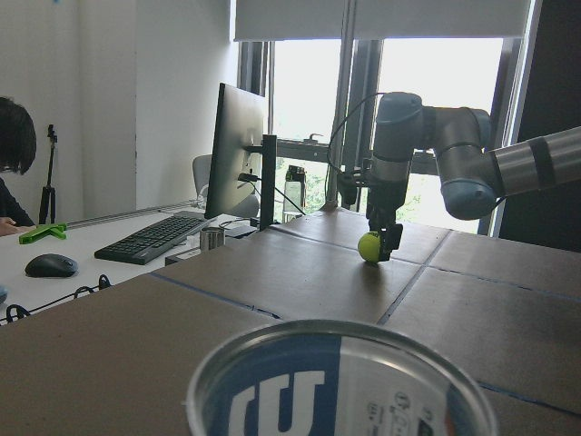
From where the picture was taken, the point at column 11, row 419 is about 0.380m away.
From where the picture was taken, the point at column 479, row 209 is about 0.662m away.
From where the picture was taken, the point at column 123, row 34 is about 2.152m away.
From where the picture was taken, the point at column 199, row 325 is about 0.577m away.
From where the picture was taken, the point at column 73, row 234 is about 1.246m away.
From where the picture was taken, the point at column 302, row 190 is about 1.392m away.
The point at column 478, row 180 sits 0.668m from the camera.
